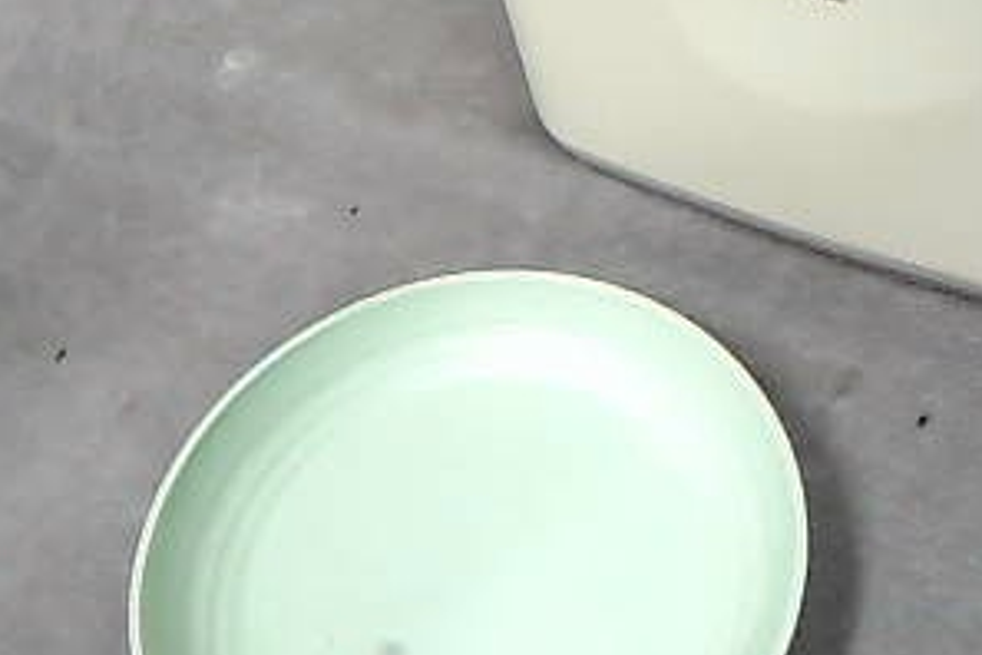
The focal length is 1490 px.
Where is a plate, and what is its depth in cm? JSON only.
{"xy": [474, 560], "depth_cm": 44.3}
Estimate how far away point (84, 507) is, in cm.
50.9
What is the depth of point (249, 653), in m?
0.448
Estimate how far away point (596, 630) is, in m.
0.420
